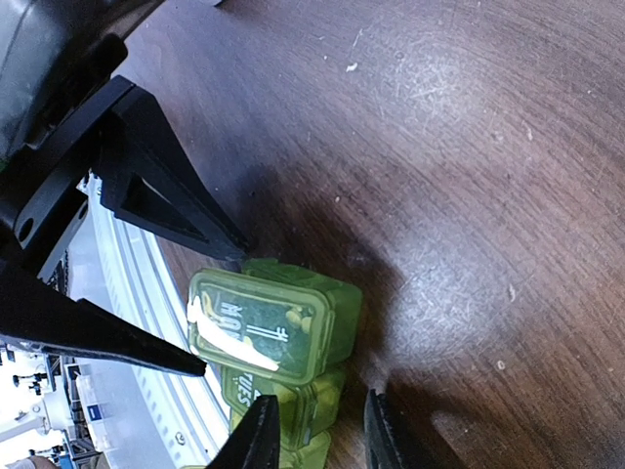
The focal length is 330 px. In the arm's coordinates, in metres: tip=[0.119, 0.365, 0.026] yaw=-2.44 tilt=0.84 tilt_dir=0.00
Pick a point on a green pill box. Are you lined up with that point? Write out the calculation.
Green pill box: at (285, 326)
Spot straight below the gripper: (322, 409)
Gap right in the picture ~ 0.000 m
Gap up in the picture ~ 0.029 m
Picture right, in the arm's axes = (cos(yaw), sin(yaw)) = (cos(-2.44), sin(-2.44)) = (-0.764, -0.645)
Picture up, in the arm's axes = (-sin(yaw), cos(yaw)) = (0.645, -0.764)
Move = gap right * picture right + gap up * picture up = 0.000 * (-0.764, -0.645) + 0.029 * (0.645, -0.764) = (0.019, -0.022) m
New position = tip + move = (0.119, 0.365) + (0.019, -0.022) = (0.138, 0.343) m
Distance to move = sqrt(0.019**2 + (-0.022)**2) = 0.029 m
Lined up (within 0.02 m)? 0.029 >= 0.02, so no
